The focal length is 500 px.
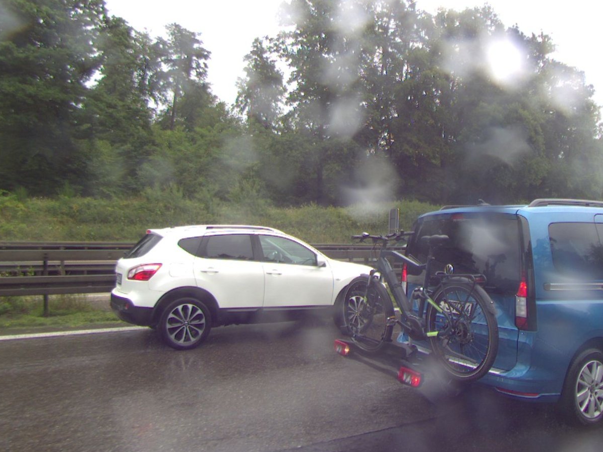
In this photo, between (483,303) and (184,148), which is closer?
(483,303)

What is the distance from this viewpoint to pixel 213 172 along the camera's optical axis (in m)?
47.4

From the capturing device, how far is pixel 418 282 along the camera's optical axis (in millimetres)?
3456

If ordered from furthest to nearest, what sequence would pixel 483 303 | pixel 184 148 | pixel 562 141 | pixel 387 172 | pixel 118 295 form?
pixel 562 141
pixel 387 172
pixel 184 148
pixel 118 295
pixel 483 303

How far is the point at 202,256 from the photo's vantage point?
683cm

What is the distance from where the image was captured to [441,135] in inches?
2237

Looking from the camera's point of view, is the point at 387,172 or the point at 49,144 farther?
the point at 387,172

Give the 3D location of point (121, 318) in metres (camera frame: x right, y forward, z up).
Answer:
(-2.28, 6.58, -1.14)

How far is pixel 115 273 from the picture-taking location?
633 centimetres

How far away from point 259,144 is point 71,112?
17688 mm

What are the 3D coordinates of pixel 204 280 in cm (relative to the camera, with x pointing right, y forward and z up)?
(-127, 673, -71)

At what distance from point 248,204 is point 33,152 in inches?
703

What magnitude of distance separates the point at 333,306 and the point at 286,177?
179 ft

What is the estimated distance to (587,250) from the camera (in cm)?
381

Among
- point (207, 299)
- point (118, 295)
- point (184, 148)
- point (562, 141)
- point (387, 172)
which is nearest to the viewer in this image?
point (118, 295)

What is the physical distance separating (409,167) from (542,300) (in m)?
61.2

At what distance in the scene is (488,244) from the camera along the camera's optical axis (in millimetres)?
3526

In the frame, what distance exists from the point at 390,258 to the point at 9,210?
112 ft

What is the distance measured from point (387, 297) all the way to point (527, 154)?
200 feet

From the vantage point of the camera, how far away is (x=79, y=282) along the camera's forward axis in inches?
247

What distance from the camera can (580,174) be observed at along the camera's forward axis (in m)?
67.2

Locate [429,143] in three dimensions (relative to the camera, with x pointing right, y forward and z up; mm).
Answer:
(13643, 51788, 8446)

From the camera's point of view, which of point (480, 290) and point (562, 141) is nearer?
point (480, 290)
